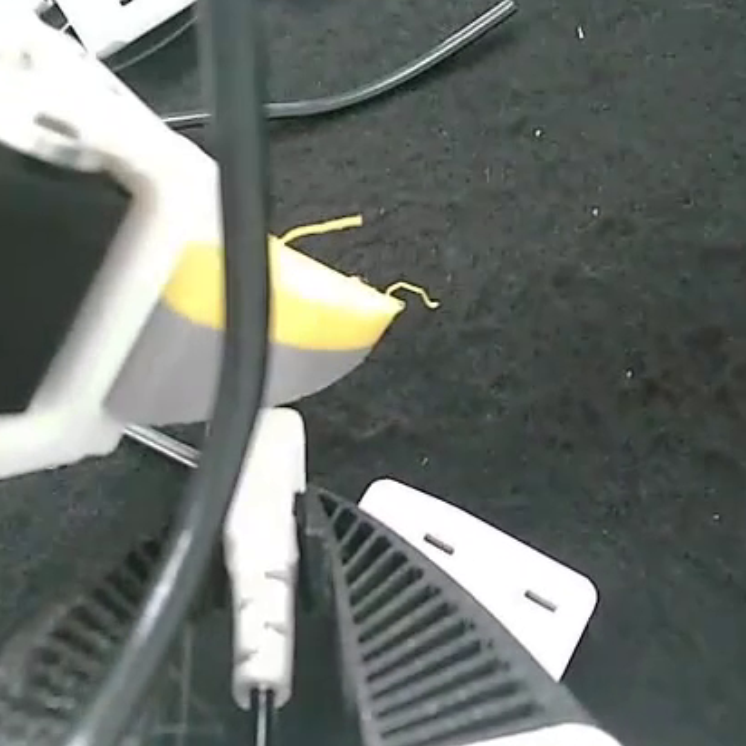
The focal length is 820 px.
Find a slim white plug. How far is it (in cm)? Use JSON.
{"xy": [267, 549], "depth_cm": 11.8}
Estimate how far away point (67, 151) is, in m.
0.085
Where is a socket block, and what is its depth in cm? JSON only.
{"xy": [518, 587], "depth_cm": 15.6}
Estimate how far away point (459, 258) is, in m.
0.210
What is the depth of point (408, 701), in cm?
8.6
